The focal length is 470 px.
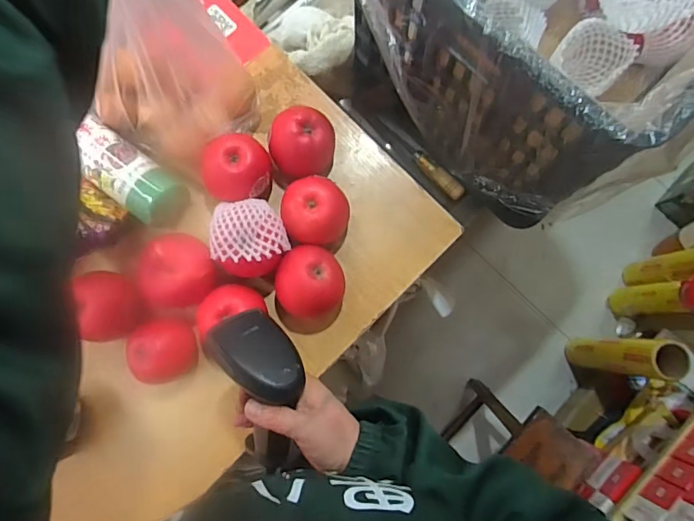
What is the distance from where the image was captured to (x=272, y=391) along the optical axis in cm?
39.5

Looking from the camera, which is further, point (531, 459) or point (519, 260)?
point (519, 260)

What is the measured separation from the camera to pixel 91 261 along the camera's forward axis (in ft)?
1.80

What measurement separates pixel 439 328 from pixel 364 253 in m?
0.92

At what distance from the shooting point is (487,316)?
4.727 ft

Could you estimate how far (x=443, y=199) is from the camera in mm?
714

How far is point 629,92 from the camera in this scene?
1.928 ft

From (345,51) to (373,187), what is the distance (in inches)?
8.70

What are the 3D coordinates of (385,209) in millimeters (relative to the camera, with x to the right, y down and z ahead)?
(49, -65, 590)

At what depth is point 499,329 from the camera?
4.708 ft

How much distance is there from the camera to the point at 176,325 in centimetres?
52.4

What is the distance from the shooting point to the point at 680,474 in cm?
89.6

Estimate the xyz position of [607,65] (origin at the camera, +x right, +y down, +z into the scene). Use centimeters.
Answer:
(34.5, -25.7, 62.2)

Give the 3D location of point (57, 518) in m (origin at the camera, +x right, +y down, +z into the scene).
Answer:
(-0.327, 0.292, 0.525)

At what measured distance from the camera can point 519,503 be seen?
393 millimetres

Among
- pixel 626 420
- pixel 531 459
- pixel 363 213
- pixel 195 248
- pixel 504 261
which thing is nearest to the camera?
pixel 195 248

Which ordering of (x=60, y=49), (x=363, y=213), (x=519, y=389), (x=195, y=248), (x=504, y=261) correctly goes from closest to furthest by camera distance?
(x=60, y=49) → (x=195, y=248) → (x=363, y=213) → (x=519, y=389) → (x=504, y=261)

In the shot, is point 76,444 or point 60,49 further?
point 76,444

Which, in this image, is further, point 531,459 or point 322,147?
point 531,459

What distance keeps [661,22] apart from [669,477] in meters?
0.83

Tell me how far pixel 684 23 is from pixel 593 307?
109.2 centimetres

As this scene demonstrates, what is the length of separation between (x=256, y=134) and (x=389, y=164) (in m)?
0.18

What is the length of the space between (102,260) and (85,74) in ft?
1.02
